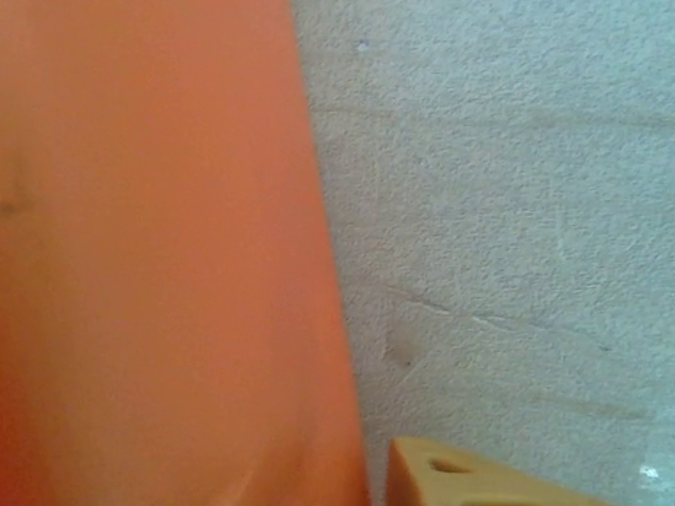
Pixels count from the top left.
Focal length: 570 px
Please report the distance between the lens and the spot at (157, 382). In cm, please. 5.7 centimeters from the camera.
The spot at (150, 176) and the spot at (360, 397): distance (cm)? About 6.0 centimeters.
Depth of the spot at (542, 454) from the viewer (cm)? Around 9.7 centimeters.
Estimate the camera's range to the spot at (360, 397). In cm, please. Somewhere near 10.3 centimeters.
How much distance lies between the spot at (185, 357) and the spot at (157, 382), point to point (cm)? I get 0.5 centimeters.
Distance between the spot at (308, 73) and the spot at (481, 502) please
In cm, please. Roughly 6.9 centimeters in a straight line.
